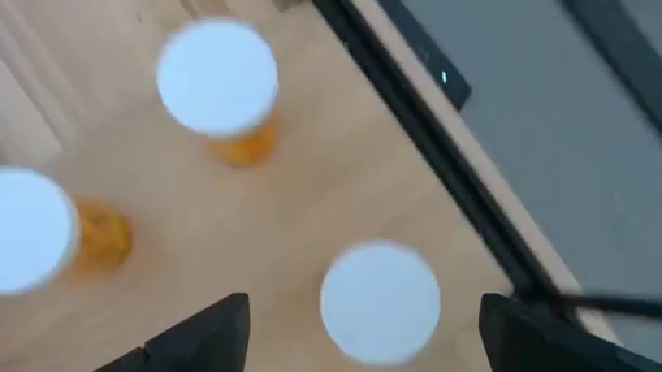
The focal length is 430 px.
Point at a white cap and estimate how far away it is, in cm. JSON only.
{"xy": [8, 234], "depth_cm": 15.2}
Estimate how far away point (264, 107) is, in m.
0.162
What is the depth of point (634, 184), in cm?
100.6
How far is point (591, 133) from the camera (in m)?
0.993
